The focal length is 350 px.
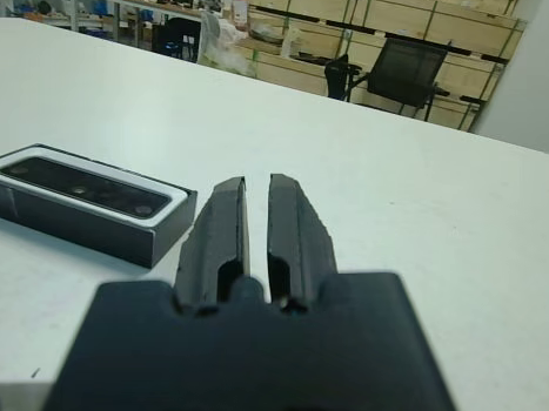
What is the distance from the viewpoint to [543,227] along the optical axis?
1.021ft

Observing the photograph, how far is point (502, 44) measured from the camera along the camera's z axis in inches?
93.53

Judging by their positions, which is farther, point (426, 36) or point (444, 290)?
point (426, 36)

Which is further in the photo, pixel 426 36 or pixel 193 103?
pixel 426 36

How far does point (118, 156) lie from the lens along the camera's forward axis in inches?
10.28

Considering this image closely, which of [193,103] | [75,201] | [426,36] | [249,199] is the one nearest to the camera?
[75,201]

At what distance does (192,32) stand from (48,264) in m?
3.733

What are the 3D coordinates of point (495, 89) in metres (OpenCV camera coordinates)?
(1.515, -0.796, 2.452)

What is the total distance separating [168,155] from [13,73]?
282 millimetres

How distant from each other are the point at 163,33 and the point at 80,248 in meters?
3.874

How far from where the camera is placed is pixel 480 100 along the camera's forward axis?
2.526m

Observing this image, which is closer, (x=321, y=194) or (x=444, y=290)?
(x=444, y=290)

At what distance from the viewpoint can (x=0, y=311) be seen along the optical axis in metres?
0.126

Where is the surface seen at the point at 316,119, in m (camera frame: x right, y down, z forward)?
(0.058, -0.120, 0.486)

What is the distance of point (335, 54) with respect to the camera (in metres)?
2.773

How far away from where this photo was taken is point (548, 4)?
83.30 inches

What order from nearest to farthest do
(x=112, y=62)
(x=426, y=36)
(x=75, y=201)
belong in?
1. (x=75, y=201)
2. (x=112, y=62)
3. (x=426, y=36)

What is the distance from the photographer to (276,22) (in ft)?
9.396

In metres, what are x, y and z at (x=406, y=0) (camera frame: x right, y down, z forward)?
(0.934, -1.458, 2.495)

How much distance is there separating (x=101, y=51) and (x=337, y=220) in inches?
23.47

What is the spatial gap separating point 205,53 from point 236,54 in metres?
0.253

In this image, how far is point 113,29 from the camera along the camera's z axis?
370.7cm

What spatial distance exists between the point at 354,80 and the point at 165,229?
8.819ft
